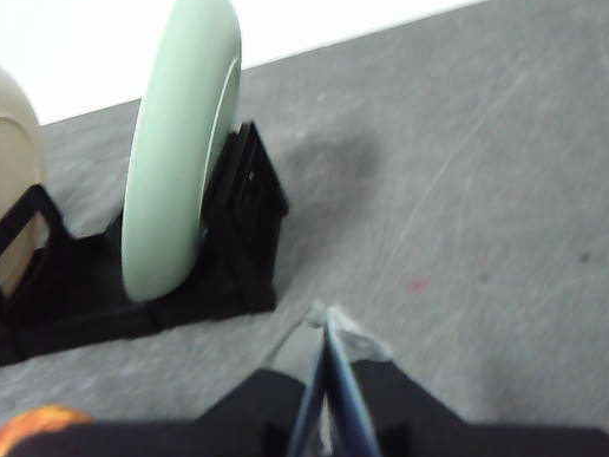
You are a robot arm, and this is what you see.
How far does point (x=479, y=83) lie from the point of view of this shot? 0.488 metres
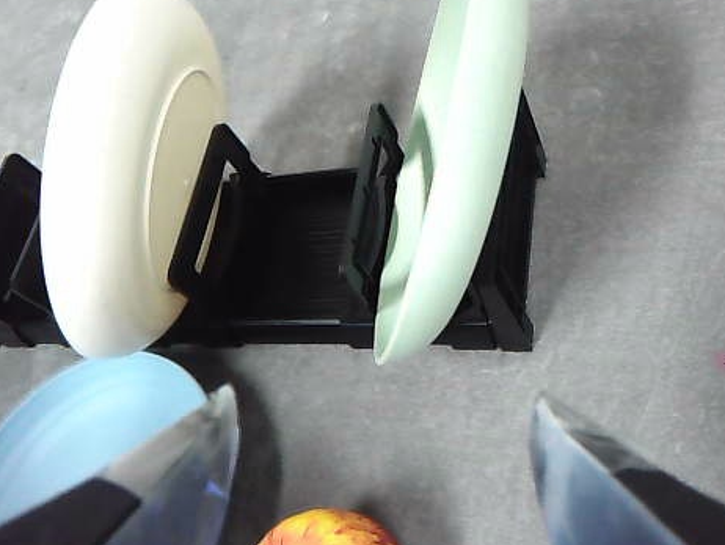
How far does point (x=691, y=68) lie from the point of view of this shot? 0.392 metres
